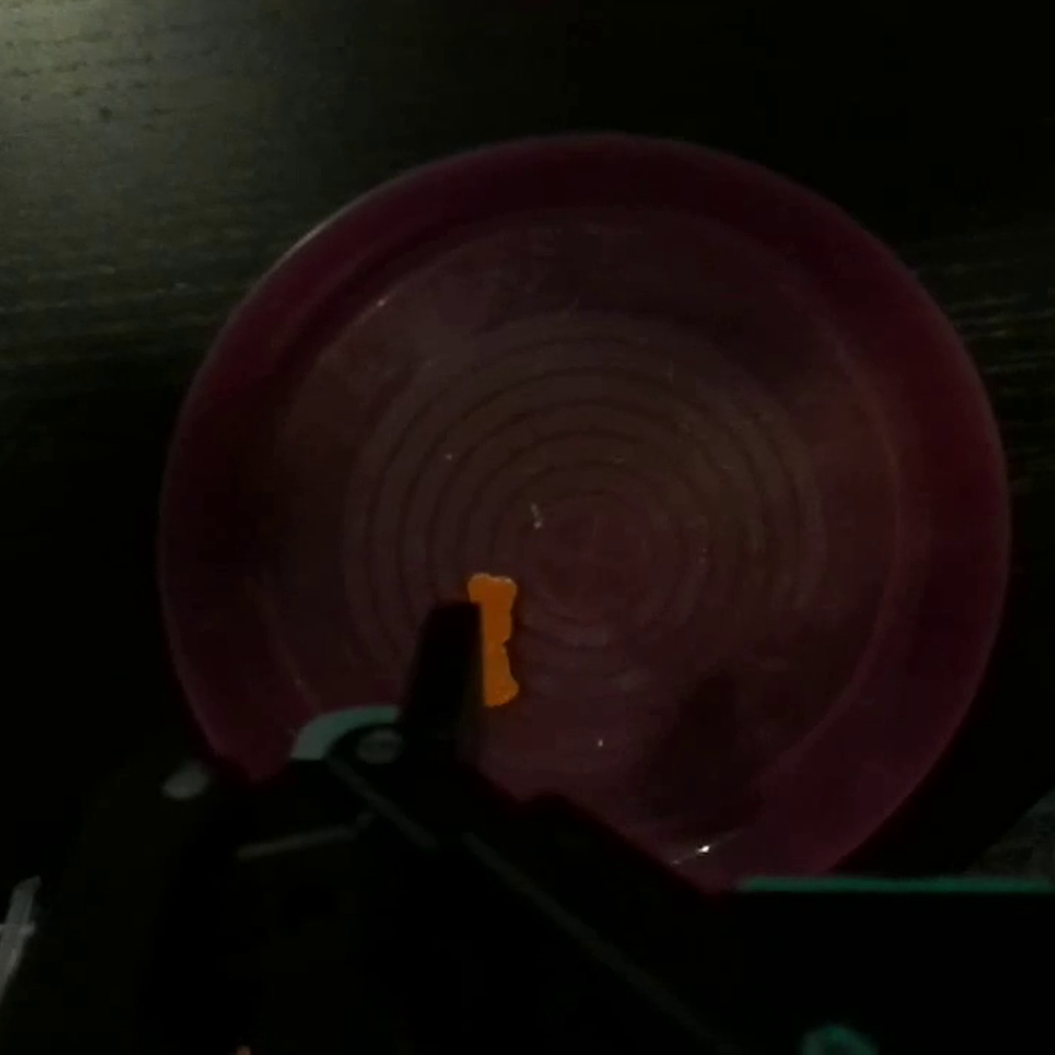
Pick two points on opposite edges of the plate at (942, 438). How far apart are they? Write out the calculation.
Physical span ≈ 18.0 cm
Edge pixels: (189, 392), (1004, 587)
Span in the image = √((1004 − 189)² + (587 − 392)²) = 838 px
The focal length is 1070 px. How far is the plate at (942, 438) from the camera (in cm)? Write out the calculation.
Distance from the camera = focal length × physical span ÷ span in the image = 1070 × 18.0 ÷ 838 = 23.0 cm
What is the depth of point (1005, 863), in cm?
26.5
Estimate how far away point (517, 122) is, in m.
0.228
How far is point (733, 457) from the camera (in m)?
0.247
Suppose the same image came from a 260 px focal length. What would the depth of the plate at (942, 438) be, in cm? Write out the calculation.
Distance from the camera = focal length × physical span ÷ span in the image = 260 × 18.0 ÷ 838 = 5.6 cm
